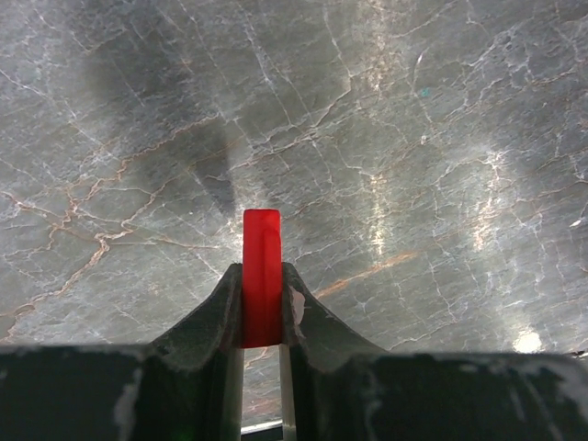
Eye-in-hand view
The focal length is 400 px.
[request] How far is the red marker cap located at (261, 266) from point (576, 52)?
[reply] Approximately 121 mm.
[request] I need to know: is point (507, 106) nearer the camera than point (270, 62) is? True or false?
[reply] False.
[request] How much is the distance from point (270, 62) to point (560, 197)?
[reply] Approximately 145 mm.
